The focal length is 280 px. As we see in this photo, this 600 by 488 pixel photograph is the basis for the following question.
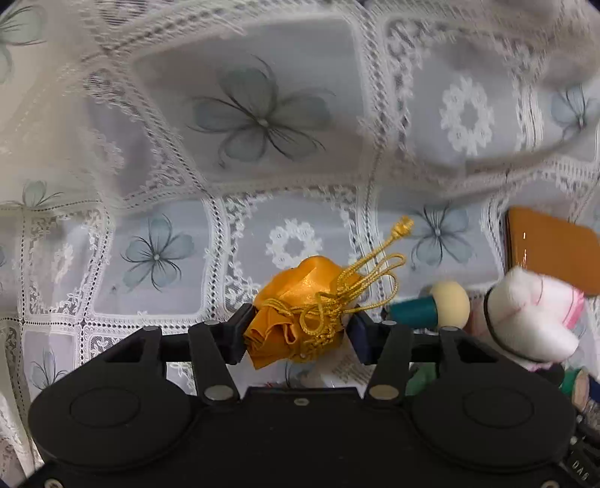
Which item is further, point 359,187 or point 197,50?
point 359,187

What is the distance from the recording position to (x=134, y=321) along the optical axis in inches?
7.24

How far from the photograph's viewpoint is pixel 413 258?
0.20m

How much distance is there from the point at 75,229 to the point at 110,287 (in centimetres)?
9.0

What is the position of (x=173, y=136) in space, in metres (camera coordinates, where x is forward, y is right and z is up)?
(0.142, -0.075, 0.063)

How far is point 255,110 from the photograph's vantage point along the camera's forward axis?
12.7 cm

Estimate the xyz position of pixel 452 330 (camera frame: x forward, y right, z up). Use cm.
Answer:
(8.5, 5.2, -3.0)

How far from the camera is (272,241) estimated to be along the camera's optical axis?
0.22m

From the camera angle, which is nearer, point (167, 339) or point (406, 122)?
point (167, 339)

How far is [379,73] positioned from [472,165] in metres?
0.09

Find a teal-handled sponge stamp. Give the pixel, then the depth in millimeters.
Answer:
(435, 306), 164 millimeters

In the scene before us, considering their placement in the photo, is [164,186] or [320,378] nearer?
[320,378]

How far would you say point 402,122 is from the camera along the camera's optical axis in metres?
0.13

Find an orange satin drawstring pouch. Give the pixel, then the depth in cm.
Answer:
(296,304), 12.2 cm

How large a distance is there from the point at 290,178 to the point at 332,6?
0.12m

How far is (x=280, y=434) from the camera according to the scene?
4.6cm

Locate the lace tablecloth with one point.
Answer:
[262,112]

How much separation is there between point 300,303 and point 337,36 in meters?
0.12

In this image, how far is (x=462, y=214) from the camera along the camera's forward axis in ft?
0.70

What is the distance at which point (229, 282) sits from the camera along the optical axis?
19.9 centimetres
